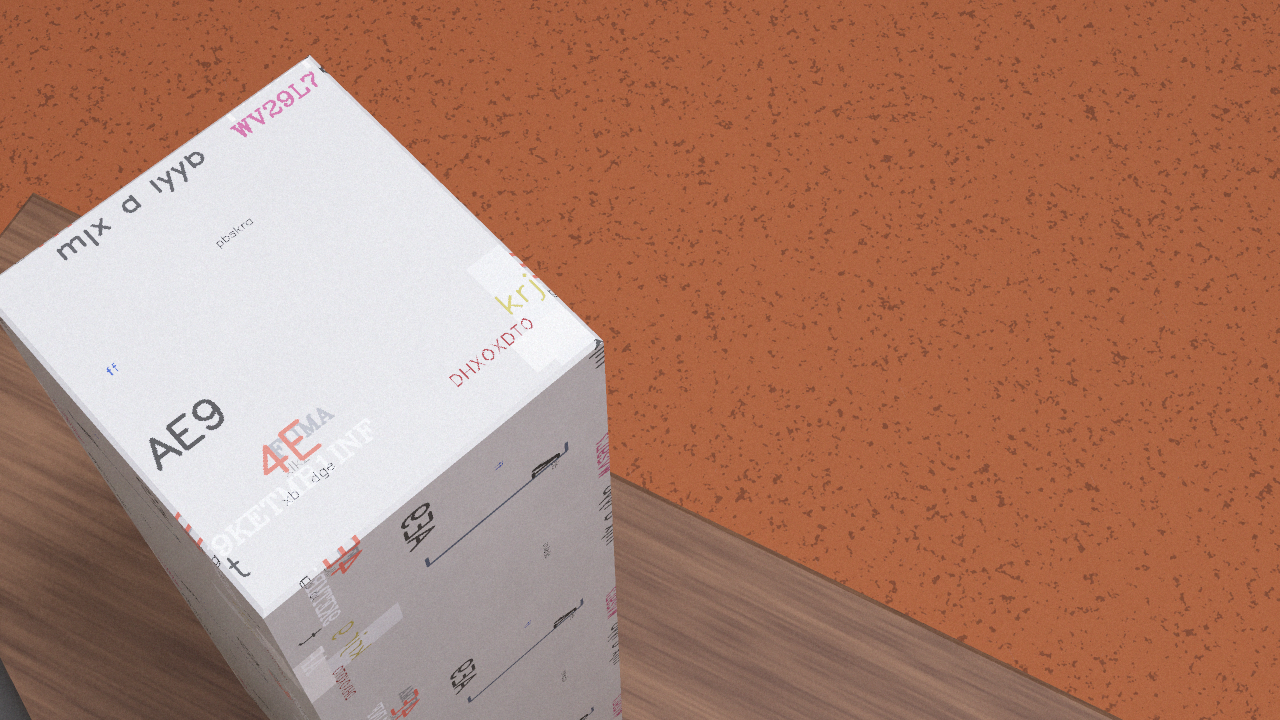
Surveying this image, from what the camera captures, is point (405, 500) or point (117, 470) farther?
point (117, 470)

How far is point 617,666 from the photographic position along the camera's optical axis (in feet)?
1.377

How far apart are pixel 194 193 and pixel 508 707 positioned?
0.138 metres

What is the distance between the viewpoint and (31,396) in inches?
20.01

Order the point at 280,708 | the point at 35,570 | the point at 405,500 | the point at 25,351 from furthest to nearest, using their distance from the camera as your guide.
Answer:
the point at 35,570, the point at 280,708, the point at 25,351, the point at 405,500

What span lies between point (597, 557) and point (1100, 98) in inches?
53.06

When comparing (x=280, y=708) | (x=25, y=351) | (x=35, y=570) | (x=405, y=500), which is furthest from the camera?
(x=35, y=570)

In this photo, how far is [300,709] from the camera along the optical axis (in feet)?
1.088

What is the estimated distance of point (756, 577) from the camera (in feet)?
1.588

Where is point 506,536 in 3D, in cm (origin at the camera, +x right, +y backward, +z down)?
(-2.2, -30.7, 2.9)

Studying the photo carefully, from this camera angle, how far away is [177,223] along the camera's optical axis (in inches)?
11.26

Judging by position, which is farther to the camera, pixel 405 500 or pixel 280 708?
pixel 280 708

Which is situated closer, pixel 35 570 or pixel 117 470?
pixel 117 470

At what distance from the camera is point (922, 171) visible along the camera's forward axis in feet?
5.176

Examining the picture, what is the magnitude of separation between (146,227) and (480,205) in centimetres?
128.5

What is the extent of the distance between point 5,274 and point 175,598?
0.215m

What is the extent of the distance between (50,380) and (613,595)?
5.21 inches

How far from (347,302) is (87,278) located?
0.040m

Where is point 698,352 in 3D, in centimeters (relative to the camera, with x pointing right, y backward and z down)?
(4.7, -150.2, -0.6)

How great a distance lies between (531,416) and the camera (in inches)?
10.94

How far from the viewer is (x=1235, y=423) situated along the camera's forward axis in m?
1.472

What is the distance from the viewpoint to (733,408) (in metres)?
1.480

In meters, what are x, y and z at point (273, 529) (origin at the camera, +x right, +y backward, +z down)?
(-0.052, -0.264, 0.024)
